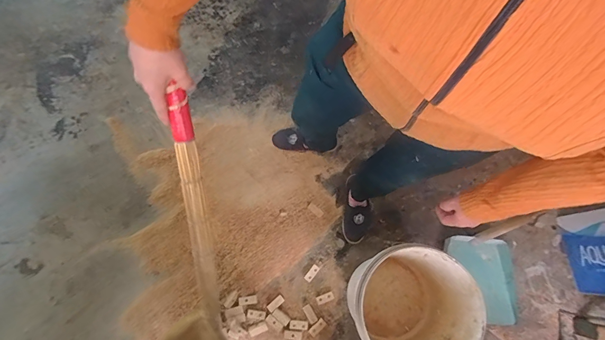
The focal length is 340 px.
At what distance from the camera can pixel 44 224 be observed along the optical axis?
1.231 m

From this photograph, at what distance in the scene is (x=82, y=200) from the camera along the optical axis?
1285 mm

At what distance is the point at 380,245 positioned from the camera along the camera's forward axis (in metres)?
1.235

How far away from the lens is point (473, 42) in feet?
0.721

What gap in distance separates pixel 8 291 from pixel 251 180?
2.945ft

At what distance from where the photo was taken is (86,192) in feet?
4.244

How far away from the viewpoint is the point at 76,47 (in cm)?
142.8

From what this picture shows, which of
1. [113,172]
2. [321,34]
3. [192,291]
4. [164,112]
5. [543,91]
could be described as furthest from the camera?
[113,172]

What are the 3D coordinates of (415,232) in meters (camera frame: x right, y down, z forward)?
(0.409, 0.224, 1.234)

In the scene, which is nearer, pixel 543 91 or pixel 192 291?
pixel 543 91

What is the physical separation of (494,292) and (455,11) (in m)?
1.190

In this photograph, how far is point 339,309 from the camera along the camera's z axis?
1.178 m

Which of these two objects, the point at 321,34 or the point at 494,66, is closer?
the point at 494,66

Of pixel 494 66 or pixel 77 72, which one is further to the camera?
pixel 77 72

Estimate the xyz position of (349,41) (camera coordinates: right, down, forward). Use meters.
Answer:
(0.063, -0.171, 0.457)

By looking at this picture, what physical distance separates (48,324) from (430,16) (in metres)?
1.437

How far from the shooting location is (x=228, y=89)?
139.7 cm

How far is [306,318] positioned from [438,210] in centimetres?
67.9

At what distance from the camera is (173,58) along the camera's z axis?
460 millimetres

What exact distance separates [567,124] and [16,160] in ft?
5.344

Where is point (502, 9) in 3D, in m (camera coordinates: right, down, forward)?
(0.114, -0.092, 0.195)

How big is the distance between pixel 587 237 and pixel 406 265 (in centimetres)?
58.0

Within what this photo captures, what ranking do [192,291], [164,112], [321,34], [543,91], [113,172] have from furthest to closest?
[113,172] > [192,291] > [321,34] > [164,112] > [543,91]
